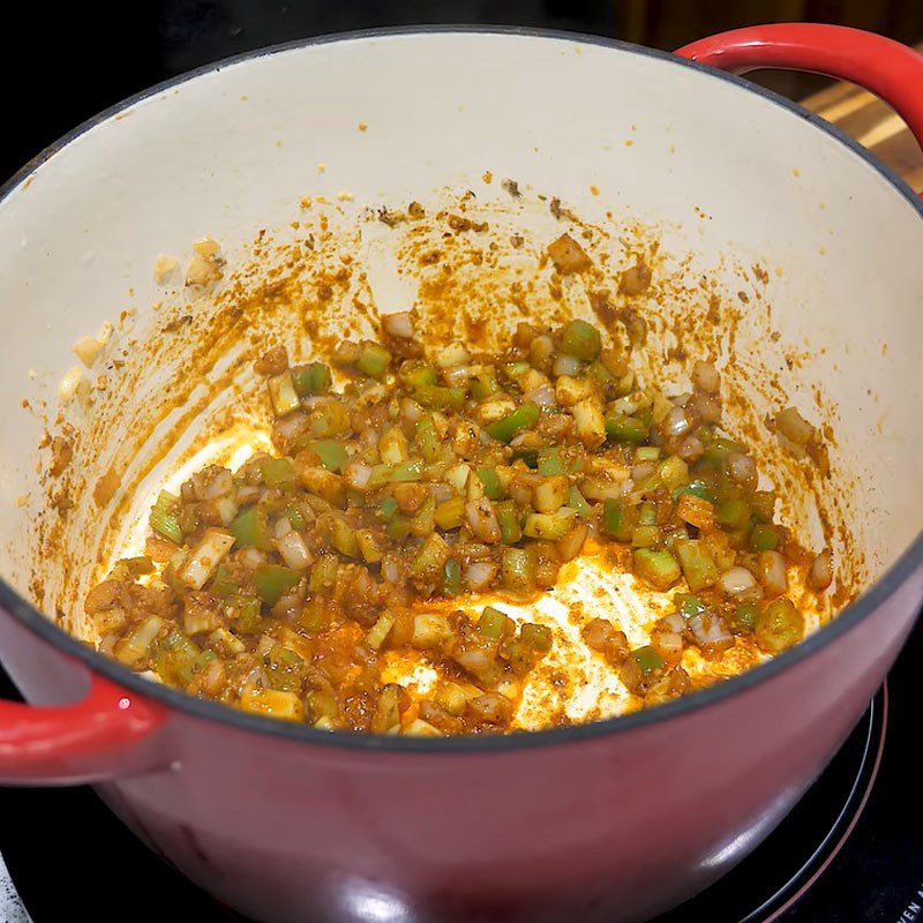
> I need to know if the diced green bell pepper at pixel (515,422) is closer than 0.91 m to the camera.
yes
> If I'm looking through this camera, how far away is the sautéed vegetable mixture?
approximately 0.466 m
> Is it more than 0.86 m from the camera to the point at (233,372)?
no
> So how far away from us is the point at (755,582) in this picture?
approximately 0.454 m
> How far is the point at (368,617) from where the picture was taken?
approximately 0.445 m
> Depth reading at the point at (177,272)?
approximately 0.465 m
